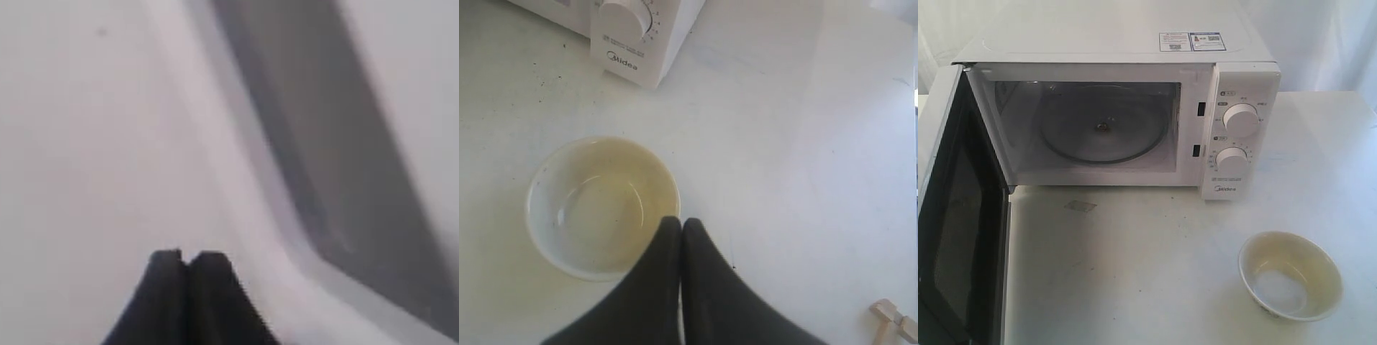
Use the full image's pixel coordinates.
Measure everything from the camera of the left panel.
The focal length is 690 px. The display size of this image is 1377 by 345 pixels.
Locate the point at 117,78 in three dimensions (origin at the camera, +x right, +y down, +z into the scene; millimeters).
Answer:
(-54, -45, 329)

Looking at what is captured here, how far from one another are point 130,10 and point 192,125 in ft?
0.208

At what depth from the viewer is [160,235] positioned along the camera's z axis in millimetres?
339

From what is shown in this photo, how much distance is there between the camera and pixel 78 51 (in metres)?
0.323

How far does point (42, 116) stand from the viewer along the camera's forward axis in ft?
1.050

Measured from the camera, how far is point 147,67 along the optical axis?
0.332 meters

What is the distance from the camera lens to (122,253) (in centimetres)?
33.4

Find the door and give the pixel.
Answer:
[339,163]

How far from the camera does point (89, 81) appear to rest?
0.325m

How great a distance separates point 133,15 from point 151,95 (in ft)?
0.129

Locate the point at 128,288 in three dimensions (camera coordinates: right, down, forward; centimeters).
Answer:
(-4.9, 5.6, 33.6)

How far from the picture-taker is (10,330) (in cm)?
32.1

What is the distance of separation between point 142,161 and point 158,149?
0.010 m

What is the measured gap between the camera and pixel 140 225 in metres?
0.336

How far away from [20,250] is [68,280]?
26 mm
